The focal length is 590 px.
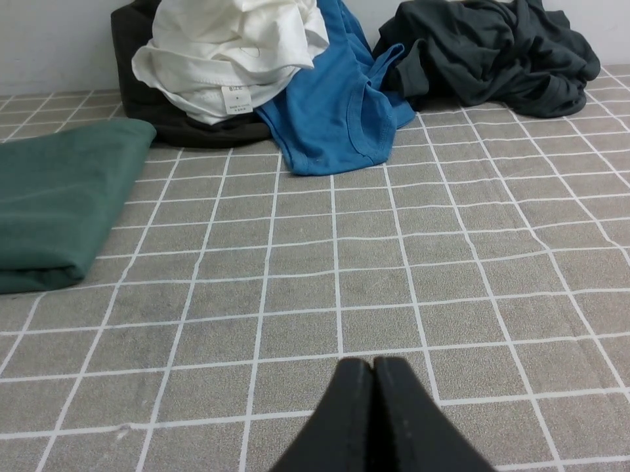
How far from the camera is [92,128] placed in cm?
54.5

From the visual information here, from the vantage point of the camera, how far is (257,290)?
394mm

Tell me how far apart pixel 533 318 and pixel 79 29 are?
61.2cm

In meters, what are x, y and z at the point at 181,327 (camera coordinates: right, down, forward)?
(-0.081, 0.056, 0.370)

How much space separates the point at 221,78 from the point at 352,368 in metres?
0.49

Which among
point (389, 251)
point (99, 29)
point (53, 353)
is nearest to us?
point (53, 353)

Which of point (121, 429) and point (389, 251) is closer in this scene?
point (121, 429)

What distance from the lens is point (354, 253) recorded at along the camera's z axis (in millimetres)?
419

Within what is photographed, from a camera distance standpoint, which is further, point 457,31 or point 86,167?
point 457,31

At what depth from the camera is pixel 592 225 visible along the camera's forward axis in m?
0.42

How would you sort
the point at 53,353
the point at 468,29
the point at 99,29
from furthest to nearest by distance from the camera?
the point at 99,29 > the point at 468,29 > the point at 53,353

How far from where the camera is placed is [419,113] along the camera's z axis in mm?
621

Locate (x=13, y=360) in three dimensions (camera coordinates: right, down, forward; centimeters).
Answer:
(-17.4, 7.3, 35.7)

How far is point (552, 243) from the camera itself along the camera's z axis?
407 mm

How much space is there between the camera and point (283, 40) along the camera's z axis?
55.5 cm

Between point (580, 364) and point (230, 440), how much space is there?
7.38 inches

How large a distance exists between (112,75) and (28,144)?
22.3cm

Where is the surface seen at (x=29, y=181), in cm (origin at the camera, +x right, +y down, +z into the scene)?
(-22.5, -4.3, 48.9)

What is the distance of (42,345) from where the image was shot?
366 millimetres

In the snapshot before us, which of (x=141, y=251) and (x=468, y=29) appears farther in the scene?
(x=468, y=29)

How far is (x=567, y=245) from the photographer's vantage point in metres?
0.40

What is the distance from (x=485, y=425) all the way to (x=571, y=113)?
0.41m

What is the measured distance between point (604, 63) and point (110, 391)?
649 mm
